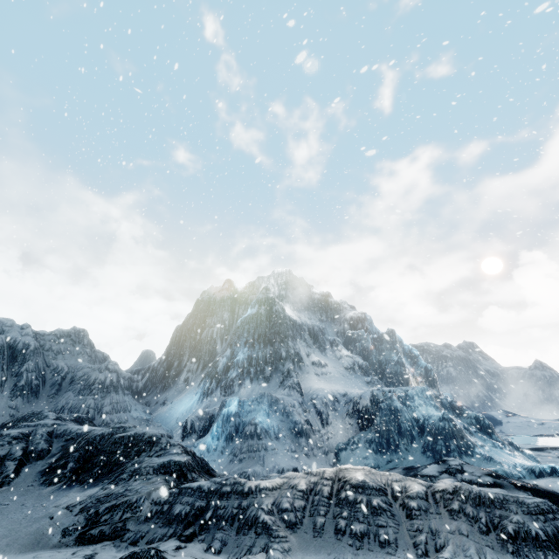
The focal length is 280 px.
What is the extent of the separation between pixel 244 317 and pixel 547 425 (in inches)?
2347

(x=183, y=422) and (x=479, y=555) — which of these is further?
(x=183, y=422)

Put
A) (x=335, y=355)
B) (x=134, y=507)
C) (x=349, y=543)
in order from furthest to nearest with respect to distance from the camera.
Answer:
(x=335, y=355) → (x=134, y=507) → (x=349, y=543)

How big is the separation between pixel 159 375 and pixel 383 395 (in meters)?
31.0

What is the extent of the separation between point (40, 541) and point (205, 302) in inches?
1662

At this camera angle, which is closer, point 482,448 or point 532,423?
point 482,448

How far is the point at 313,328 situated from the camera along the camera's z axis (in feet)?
134

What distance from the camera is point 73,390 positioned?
82.2 ft

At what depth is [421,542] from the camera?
21.5ft

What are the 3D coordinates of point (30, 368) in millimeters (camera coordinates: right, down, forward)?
(-21859, 7771, 24500)

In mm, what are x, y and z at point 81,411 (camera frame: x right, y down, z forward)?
(-16611, 11111, 23469)

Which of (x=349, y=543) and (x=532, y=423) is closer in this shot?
(x=349, y=543)

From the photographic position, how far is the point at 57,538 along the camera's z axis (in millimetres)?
7570

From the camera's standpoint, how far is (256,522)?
777 cm

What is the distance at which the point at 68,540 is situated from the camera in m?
7.51

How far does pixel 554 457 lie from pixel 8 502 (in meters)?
32.8

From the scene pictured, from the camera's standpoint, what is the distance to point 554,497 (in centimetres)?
1089

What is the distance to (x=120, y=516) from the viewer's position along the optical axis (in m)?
8.22

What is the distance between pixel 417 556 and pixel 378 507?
1.50 metres

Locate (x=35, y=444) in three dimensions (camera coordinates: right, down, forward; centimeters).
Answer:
(-1086, 733, 1244)

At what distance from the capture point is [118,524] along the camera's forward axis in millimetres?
7992

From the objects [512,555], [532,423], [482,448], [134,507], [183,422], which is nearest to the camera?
[512,555]

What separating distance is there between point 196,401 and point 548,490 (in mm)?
28400
